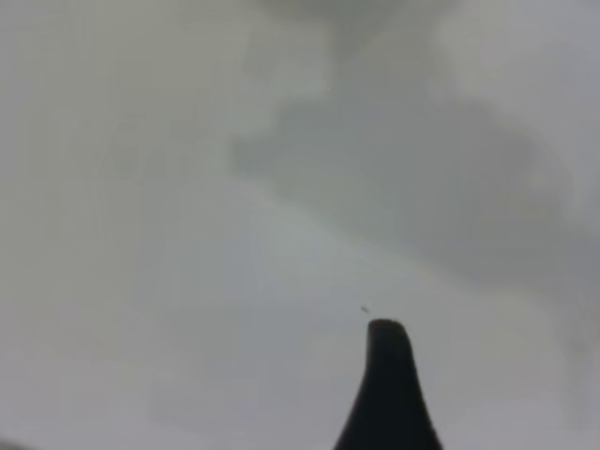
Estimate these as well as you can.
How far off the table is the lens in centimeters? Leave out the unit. 31.1
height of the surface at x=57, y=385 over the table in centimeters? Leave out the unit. 0.0
